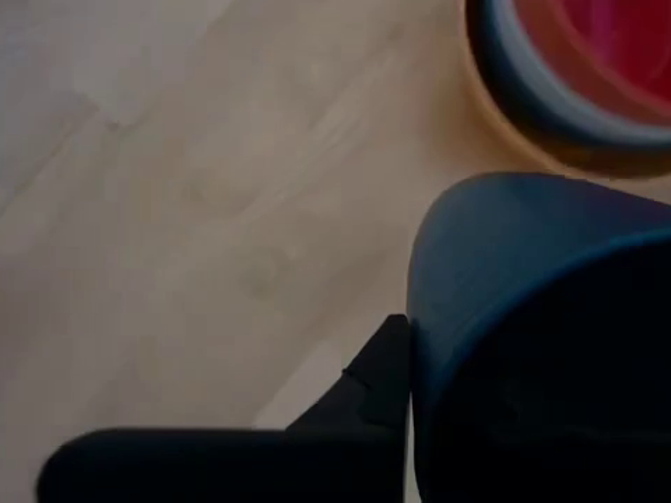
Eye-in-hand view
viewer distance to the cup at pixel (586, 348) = 0.133 m
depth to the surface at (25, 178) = 0.277 m
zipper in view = no
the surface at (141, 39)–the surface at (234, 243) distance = 0.132 m
